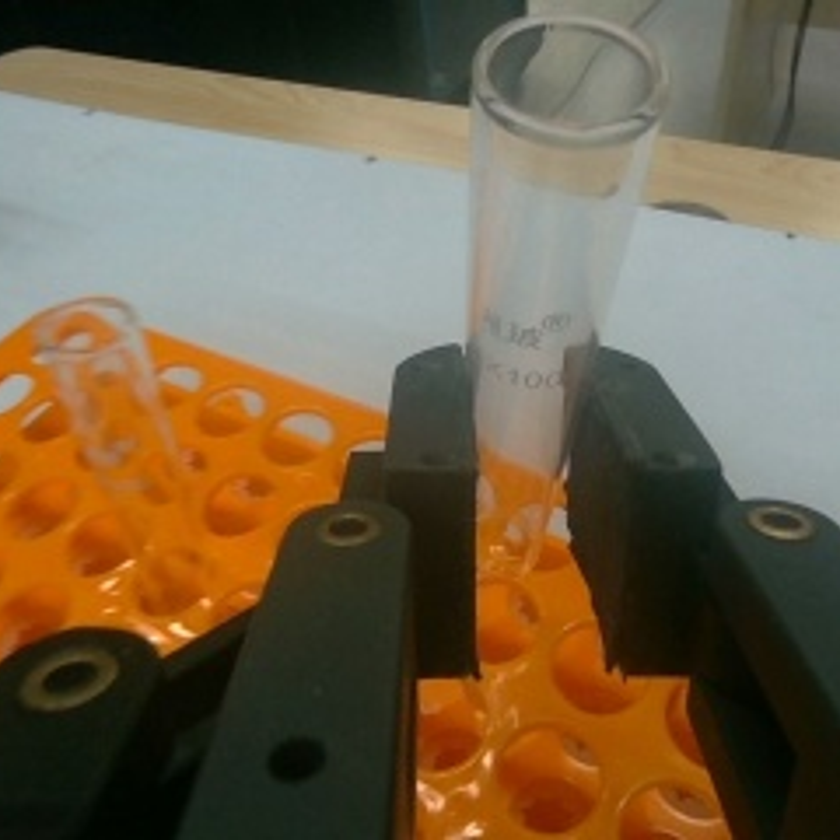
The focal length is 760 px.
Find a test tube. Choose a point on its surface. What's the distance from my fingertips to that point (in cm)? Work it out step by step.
Where the fingertips would meet: at (524, 463), depth ≈ 11.2 cm
Test tube: at (85, 330), depth ≈ 12.4 cm
Ahead = object depth - fingertip depth = 12.4 - 11.2 = 1.2 cm
Right of the fingertips ≈ -7.1 cm
Down from the fingertips ≈ -2.1 cm
Straight-line distance = √(ahead² + right² + down²) = √(1.2² + (-7.1)² + (-2.1)²) = 7.5 cm
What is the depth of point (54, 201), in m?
0.38
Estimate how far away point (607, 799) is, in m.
0.13
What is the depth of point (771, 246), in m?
0.30
